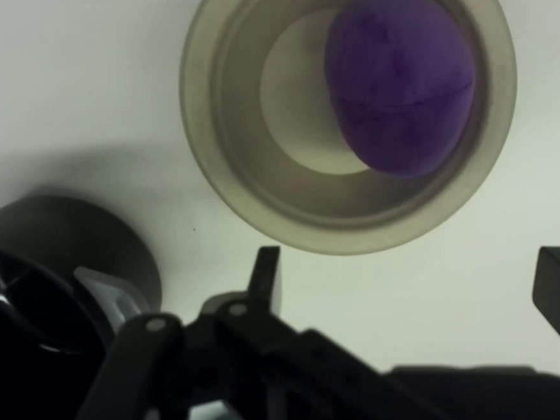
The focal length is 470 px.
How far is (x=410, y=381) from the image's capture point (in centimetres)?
9.0

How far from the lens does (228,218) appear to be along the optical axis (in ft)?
0.912

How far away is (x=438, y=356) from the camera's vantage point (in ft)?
1.008

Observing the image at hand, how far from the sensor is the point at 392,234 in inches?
9.18

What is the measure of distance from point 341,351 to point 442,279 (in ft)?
0.706

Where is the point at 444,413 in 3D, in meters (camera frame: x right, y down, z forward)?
(0.027, 0.033, 0.075)

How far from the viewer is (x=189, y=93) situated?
220 mm

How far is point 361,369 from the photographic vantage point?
8.7 centimetres

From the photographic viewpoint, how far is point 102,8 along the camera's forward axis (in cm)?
24.2

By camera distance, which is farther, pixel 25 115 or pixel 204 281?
pixel 204 281

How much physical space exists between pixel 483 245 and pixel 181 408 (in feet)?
0.733

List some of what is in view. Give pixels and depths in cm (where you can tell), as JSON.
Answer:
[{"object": "beige bowl", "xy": [343, 236], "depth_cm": 23.4}, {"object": "grape toy", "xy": [401, 81]}]

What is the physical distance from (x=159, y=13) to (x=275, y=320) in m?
0.191

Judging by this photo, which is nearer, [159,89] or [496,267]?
[159,89]

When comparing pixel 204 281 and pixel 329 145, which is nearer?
pixel 329 145

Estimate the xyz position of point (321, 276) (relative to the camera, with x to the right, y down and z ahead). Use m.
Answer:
(0.026, 0.041, 0.289)

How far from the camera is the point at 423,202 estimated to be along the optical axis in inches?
8.93

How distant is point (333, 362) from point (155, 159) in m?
0.203
